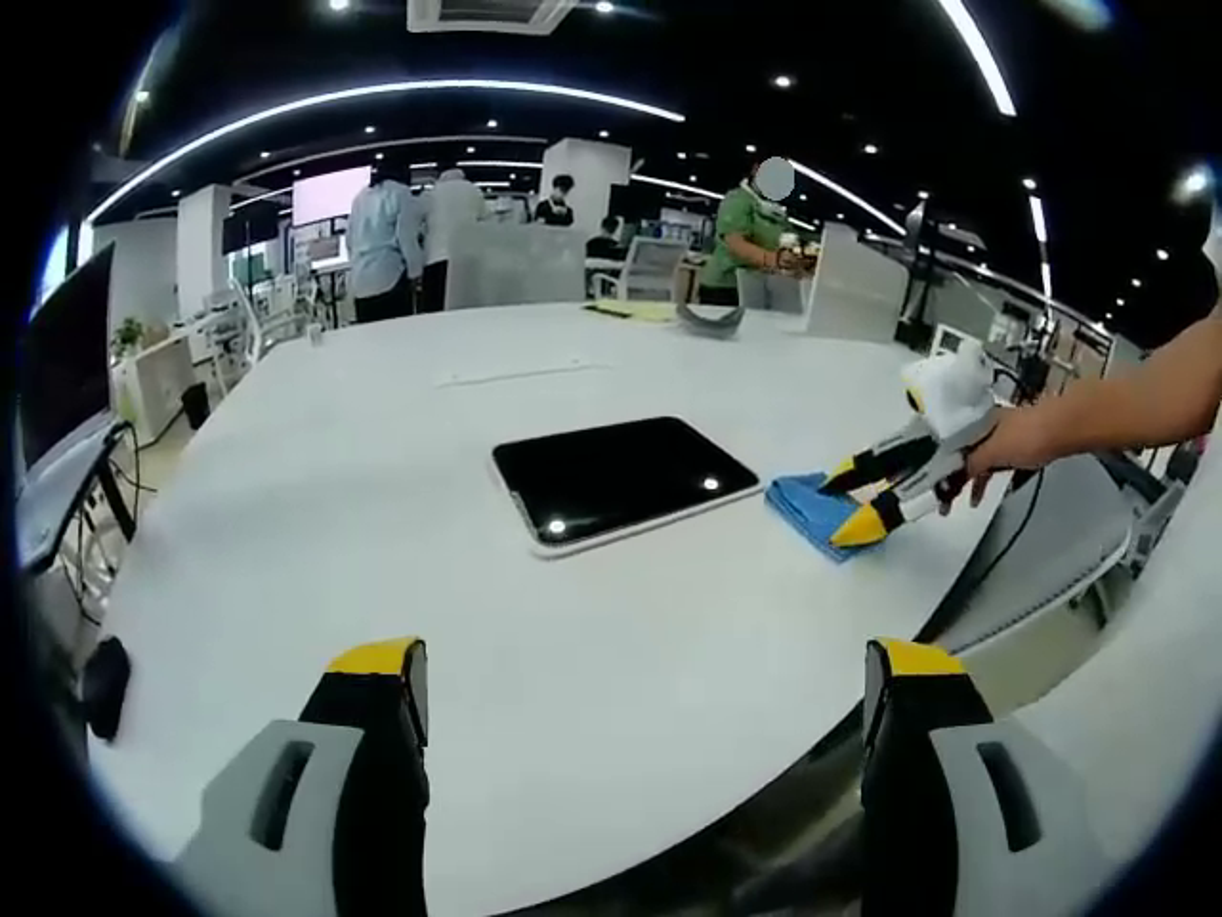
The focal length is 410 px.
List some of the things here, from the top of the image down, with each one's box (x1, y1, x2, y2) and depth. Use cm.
black computer monitor: [600, 183, 663, 224], 381.4 cm
white office chair: [590, 237, 687, 302], 273.8 cm
black tablet: [493, 416, 760, 554], 36.1 cm
blue cloth: [766, 474, 871, 564], 35.9 cm

